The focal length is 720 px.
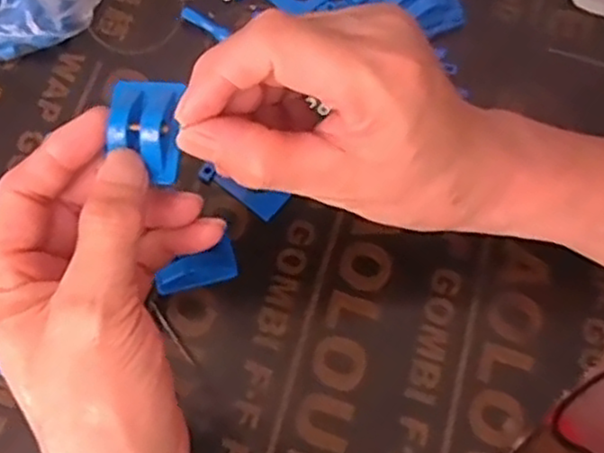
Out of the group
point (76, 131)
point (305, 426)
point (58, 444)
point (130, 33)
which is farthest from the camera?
point (130, 33)

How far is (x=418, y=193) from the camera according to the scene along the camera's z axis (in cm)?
30.1

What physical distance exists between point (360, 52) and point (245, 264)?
0.212 m

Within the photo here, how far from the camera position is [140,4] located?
43.5 cm

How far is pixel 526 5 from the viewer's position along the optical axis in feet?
1.538

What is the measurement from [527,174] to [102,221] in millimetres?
180

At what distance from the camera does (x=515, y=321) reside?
0.407 metres

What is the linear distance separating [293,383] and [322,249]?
0.241 feet

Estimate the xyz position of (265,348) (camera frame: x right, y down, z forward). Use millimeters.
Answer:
(-20, 64, 379)

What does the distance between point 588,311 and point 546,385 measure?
0.165ft

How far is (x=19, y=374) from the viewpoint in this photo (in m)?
0.260

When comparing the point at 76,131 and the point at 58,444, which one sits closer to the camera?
the point at 58,444

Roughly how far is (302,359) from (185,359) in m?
0.061

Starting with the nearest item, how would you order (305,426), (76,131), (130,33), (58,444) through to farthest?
1. (58,444)
2. (76,131)
3. (305,426)
4. (130,33)

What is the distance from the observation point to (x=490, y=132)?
319 millimetres

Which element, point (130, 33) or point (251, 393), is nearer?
point (251, 393)

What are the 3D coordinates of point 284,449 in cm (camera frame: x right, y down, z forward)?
(-1.0, 11.0, 36.4)

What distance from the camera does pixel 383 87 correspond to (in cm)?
26.3

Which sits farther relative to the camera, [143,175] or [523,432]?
[523,432]

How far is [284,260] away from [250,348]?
54 millimetres

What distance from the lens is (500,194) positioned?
1.039ft

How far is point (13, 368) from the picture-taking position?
26.1 centimetres

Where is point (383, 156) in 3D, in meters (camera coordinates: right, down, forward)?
(0.031, -0.028, 0.285)
